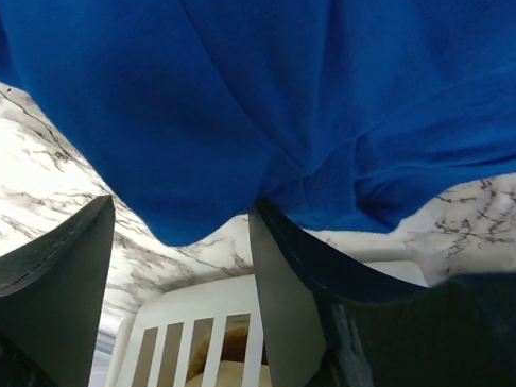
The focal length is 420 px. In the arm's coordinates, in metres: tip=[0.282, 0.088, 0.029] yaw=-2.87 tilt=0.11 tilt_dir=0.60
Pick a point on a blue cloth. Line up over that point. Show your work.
Blue cloth: pixel (320, 52)
Spot straight below the gripper: (180, 205)
Offset right in the image ≈ 0.035 m
Offset up in the image ≈ 0.067 m
Image right, in the arm's axes = (cos(yaw), sin(yaw)) = (cos(-2.87), sin(-2.87)) = (-0.963, -0.268)
Image up, in the arm's axes = (-sin(yaw), cos(yaw)) = (0.268, -0.963)
Move = offset right × image right + offset up × image up = 0.035 × (-0.963, -0.268) + 0.067 × (0.268, -0.963) = (-0.016, -0.074) m
New position = tip + move = (0.282, 0.088) + (-0.016, -0.074) = (0.266, 0.014) m
Distance to move = √((-0.016)² + (-0.074)²) = 0.076 m
Lined up already (within 0.02 m)? 0.076 ≥ 0.02, so no
